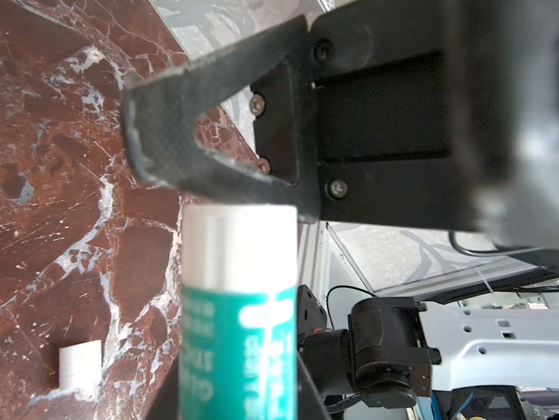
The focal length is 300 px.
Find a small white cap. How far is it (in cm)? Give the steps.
Pixel: (80, 359)
Edges: (59, 364), (101, 364)
Apparent size = 101 − 59 = 42 px
Physical size ≈ 2.7 cm
Depth = focal length × physical size ÷ apparent size = 300 × 2.7 ÷ 42 = 19.3 cm
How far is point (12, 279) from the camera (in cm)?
19.0
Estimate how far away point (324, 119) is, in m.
0.110
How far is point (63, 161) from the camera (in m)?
0.247
